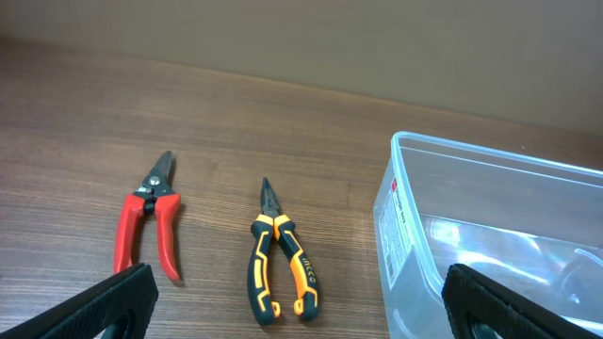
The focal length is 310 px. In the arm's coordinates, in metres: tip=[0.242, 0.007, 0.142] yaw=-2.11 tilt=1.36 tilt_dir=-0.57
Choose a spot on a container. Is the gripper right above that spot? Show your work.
Container: at (482, 207)
Going straight down, the gripper lands: below the image
Error right in the image ≈ 0.232 m
Error up in the image ≈ 0.193 m
Image right, in the arm's axes = (cos(yaw), sin(yaw)) = (cos(-2.11), sin(-2.11)) = (-0.513, -0.858)
Image up, in the arm's axes = (-sin(yaw), cos(yaw)) = (0.858, -0.513)
Move = error right × image right + error up × image up = 0.232 × (-0.513, -0.858) + 0.193 × (0.858, -0.513) = (0.047, -0.298) m
Goal = tip + move = (0.242, 0.007) + (0.047, -0.298) = (0.289, -0.291) m
Length of the move = √(0.047² + (-0.298)²) = 0.302 m
Lined up (within 0.02 m)? 0.302 ≥ 0.02, so no
